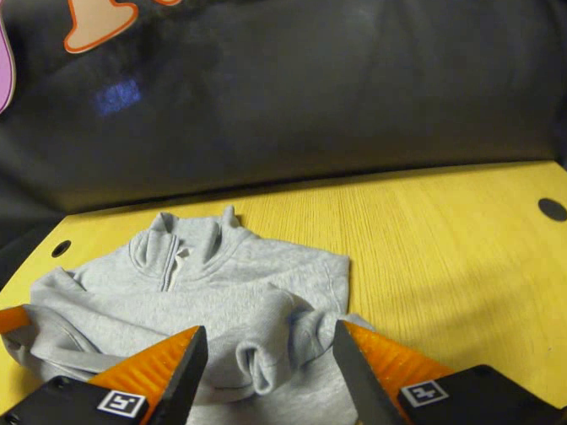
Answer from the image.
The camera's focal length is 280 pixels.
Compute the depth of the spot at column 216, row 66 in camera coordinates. 304 mm
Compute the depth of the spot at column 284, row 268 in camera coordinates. 263 mm
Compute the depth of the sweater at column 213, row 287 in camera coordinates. 269 mm
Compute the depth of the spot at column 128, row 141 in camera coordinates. 371 mm
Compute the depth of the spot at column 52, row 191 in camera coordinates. 436 mm
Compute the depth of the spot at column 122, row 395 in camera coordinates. 57 mm
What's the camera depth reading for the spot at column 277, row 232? 331 mm
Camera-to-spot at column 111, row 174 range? 411 mm
